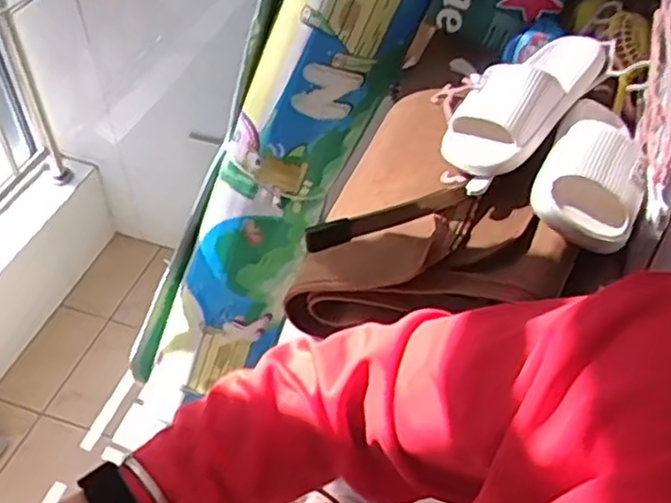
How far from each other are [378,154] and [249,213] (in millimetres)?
325

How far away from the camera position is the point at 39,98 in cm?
161.5

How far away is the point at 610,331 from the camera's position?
27.1 cm

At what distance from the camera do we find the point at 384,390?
1.168ft

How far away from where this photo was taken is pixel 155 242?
72.90 inches

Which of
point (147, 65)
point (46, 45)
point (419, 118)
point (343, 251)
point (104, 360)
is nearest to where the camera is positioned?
point (343, 251)

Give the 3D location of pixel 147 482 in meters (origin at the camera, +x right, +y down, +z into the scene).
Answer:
(-0.102, 0.125, 0.377)

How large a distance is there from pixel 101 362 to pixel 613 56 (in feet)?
4.319

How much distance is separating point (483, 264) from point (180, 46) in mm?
1601

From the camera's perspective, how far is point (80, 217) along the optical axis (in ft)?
5.774

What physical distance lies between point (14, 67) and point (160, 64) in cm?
58.6

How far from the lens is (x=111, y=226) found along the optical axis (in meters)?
1.818

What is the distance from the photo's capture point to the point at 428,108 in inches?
36.79

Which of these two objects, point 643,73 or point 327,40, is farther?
point 327,40

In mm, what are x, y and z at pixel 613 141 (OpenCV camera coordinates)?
(284, -112, 710)

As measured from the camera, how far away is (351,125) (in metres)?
1.082

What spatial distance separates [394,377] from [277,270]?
875 mm

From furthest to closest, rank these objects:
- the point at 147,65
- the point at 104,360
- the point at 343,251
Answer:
the point at 147,65
the point at 104,360
the point at 343,251

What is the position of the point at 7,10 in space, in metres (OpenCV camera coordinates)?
(-0.673, -0.494, 1.427)

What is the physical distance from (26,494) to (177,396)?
0.395 meters

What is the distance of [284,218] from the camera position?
1135mm

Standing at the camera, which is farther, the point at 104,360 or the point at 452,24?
the point at 104,360

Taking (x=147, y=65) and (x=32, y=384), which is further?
(x=147, y=65)
